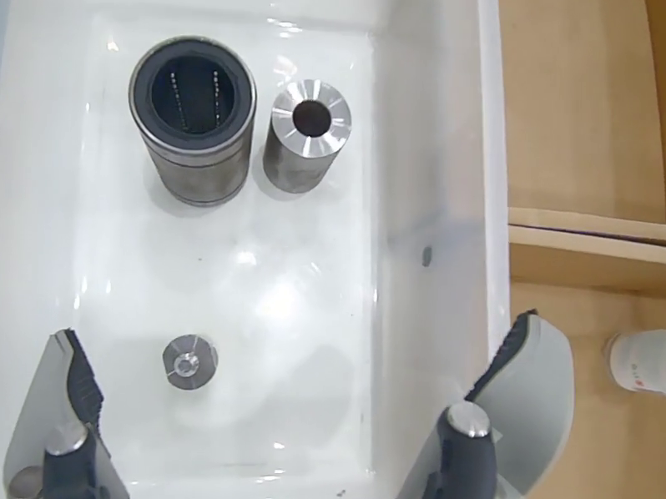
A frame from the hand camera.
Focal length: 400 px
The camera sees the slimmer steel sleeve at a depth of 7.2 inches.
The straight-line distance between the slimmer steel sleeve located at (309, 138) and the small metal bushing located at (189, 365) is 4.6 inches.
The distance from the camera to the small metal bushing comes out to 6.8 inches.
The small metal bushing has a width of 0.9 inches.
